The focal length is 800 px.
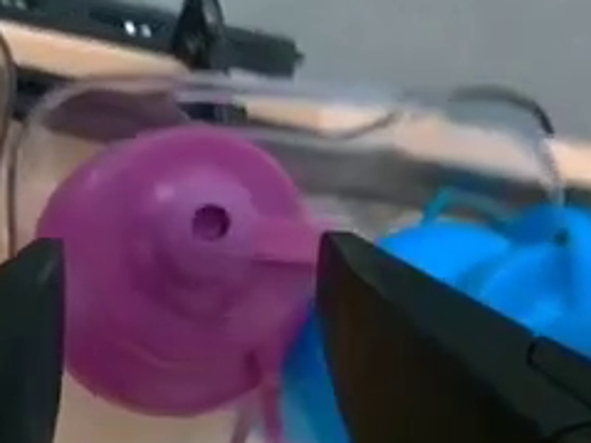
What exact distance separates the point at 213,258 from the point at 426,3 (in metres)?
1.30

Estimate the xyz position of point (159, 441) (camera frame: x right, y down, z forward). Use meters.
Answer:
(-0.055, 0.087, 0.324)

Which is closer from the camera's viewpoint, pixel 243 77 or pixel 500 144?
pixel 243 77

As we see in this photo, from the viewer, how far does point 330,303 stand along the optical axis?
11.4 cm

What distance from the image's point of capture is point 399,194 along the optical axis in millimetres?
365

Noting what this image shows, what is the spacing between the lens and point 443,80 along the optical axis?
1.35 m

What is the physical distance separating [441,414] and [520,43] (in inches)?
54.93

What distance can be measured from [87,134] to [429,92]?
105.4cm

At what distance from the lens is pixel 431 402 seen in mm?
85

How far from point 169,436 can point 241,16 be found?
1.04 m

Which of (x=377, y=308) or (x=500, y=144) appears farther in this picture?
(x=500, y=144)

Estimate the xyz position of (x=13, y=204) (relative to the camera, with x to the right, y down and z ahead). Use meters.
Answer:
(-0.117, -0.007, 0.324)

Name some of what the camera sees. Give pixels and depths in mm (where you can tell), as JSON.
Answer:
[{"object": "purple bottle", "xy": [181, 270], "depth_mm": 140}, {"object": "blue bottle", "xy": [527, 293]}]

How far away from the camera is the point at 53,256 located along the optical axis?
0.10m

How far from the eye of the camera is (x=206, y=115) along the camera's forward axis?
0.33 meters

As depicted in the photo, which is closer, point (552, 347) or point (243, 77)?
point (552, 347)

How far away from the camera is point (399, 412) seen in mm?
92

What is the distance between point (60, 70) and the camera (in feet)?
1.08
